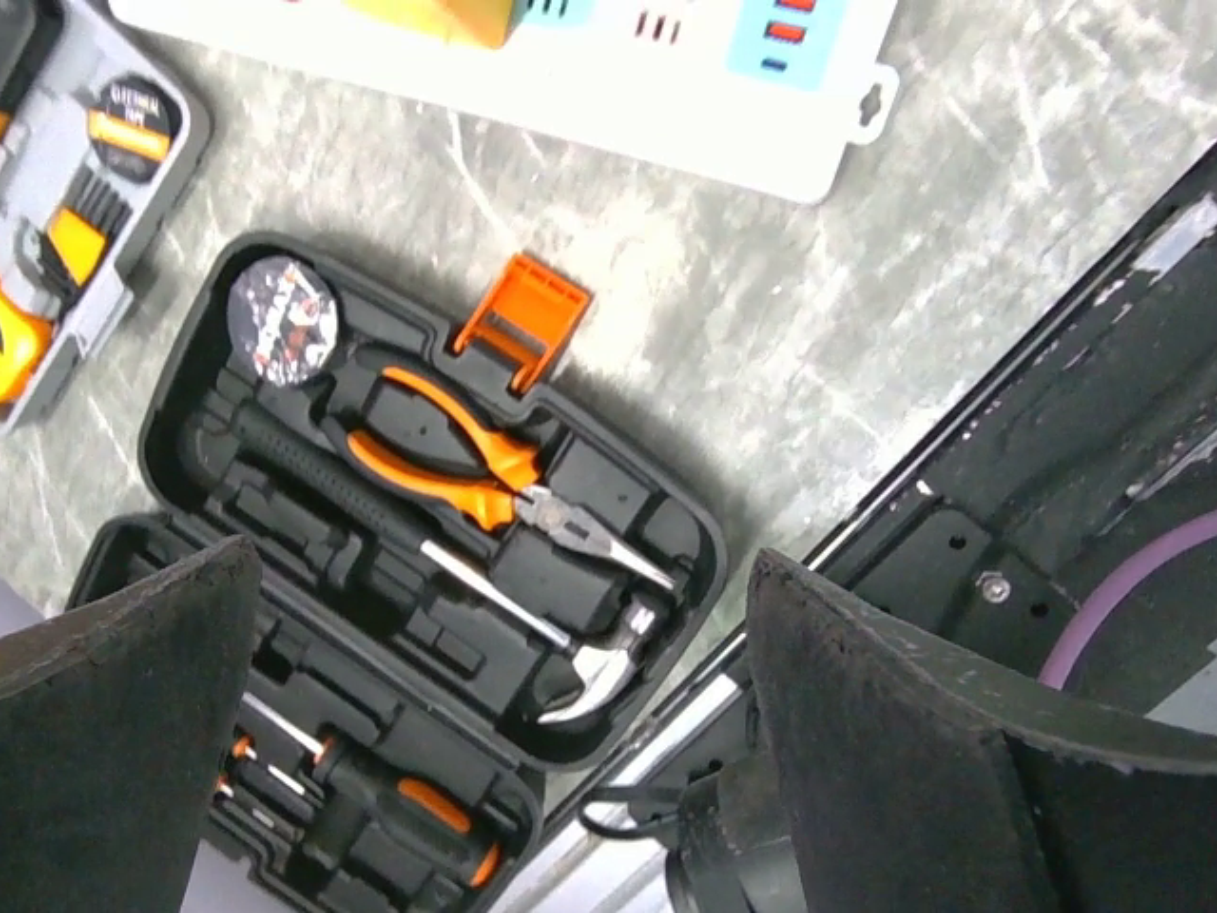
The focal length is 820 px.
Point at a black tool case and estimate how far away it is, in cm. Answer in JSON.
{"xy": [394, 660], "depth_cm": 36.9}
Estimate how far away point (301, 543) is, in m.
0.381
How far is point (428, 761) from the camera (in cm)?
39.2
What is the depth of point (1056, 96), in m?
0.284
